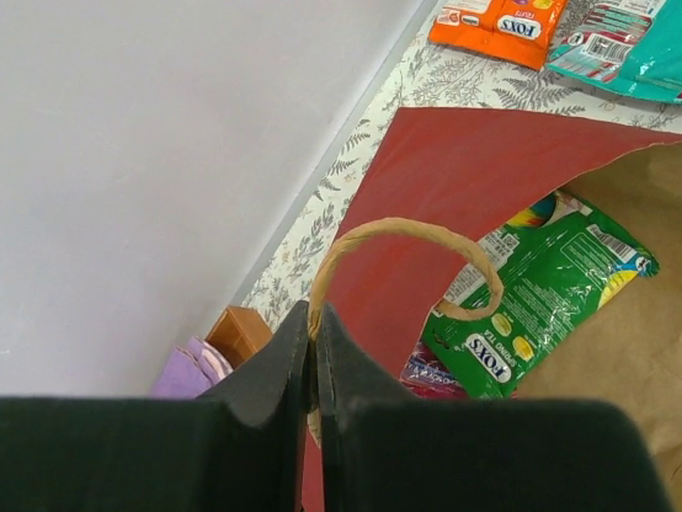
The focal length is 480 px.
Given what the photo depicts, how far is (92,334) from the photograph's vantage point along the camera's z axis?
0.57 metres

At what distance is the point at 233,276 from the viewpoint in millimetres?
651

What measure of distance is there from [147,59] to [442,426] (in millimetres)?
480

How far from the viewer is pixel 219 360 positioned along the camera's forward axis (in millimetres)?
562

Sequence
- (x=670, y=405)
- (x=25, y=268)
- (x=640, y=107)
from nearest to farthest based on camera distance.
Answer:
(x=670, y=405), (x=640, y=107), (x=25, y=268)

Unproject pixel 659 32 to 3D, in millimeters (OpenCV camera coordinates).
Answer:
(242, -170, 366)

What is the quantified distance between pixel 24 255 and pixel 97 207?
0.280 feet

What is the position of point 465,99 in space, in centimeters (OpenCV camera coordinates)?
(12.8, -16.2, 49.4)

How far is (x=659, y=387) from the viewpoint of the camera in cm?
34.1

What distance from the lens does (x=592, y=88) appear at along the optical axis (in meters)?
0.42

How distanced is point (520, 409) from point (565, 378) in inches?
15.56

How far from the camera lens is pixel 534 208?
1.240ft

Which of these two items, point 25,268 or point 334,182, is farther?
point 334,182

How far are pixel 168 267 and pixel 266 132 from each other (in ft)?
0.67

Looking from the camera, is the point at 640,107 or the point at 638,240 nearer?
the point at 638,240

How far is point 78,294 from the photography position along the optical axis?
0.53 metres

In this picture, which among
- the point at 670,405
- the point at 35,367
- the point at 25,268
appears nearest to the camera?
the point at 670,405

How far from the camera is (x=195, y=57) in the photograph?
1.496 feet

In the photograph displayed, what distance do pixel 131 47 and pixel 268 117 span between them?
167mm

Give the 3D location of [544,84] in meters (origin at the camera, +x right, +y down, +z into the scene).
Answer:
(0.189, -0.159, 0.445)

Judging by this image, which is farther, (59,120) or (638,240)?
(59,120)

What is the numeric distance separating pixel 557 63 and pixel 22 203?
1.645 feet

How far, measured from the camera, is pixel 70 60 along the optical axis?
0.40m
